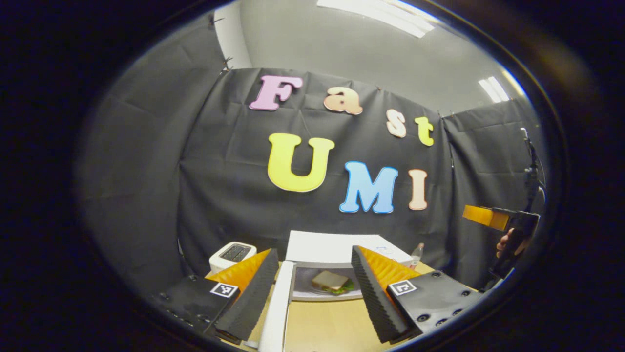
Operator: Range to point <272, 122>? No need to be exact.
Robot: Close to 0.81 m.
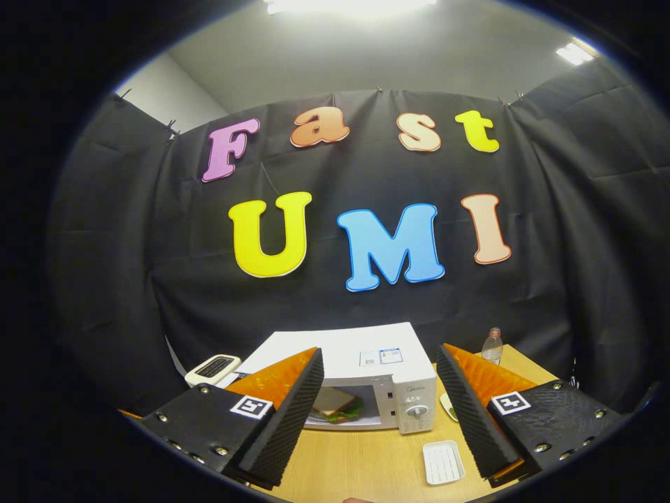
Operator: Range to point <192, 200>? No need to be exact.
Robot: Close to 0.76 m.
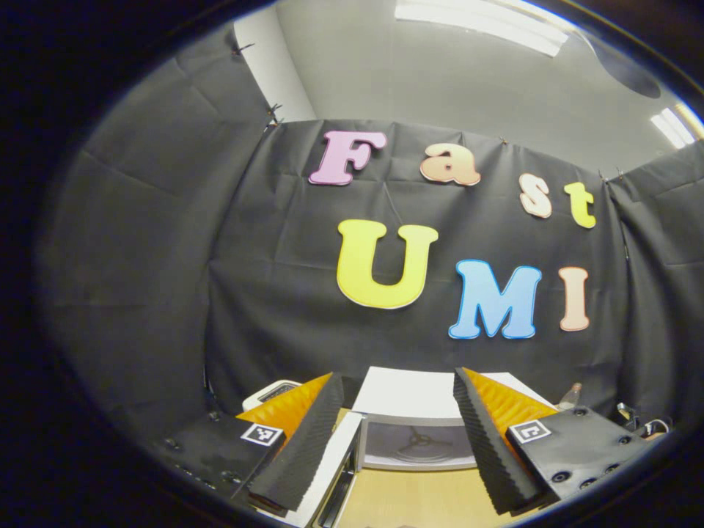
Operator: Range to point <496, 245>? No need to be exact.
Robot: Close to 0.75 m.
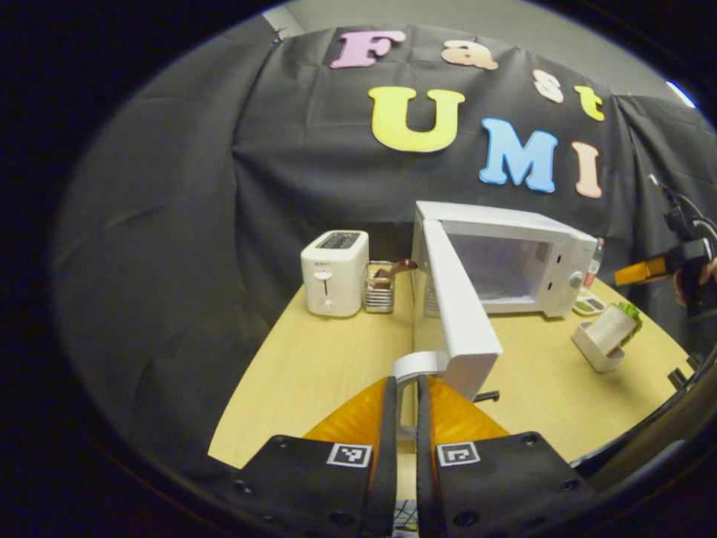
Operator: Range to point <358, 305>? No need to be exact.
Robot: Close to 0.58 m.
